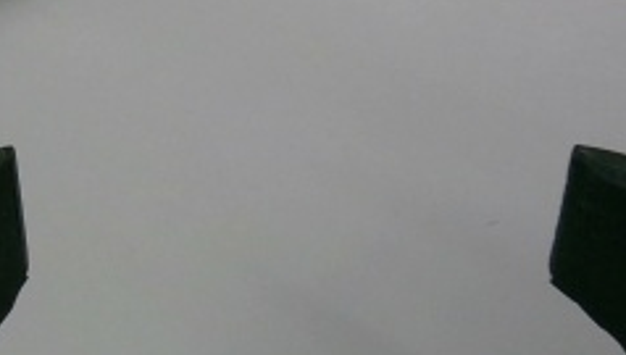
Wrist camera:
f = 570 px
Question: How far from pixel (587, 46) is pixel (595, 251)?
1. 277 millimeters
2. 164 millimeters
Answer: 1

Question: What is the depth value of pixel (595, 251)?
1. 46 millimeters
2. 93 millimeters
3. 185 millimeters
4. 23 millimeters
Answer: 2

Question: Estimate depth: pixel (69, 14).
1. 166 millimeters
2. 389 millimeters
3. 254 millimeters
Answer: 2

Question: How far are pixel (537, 235) and pixel (69, 14) from each other?
1. 518 millimeters
2. 333 millimeters
Answer: 2

Question: What's the distance from my viewpoint to pixel (469, 251)?
1. 454 millimeters
2. 1618 millimeters
3. 857 millimeters
4. 240 millimeters
Answer: 4

Question: How far is pixel (587, 46) from me, looking through this camera?
1. 333 millimeters
2. 198 millimeters
3. 562 millimeters
4. 117 millimeters
Answer: 1

Question: Using depth, how far is pixel (619, 211) from pixel (266, 148)?
1. 209 millimeters
2. 129 millimeters
Answer: 1

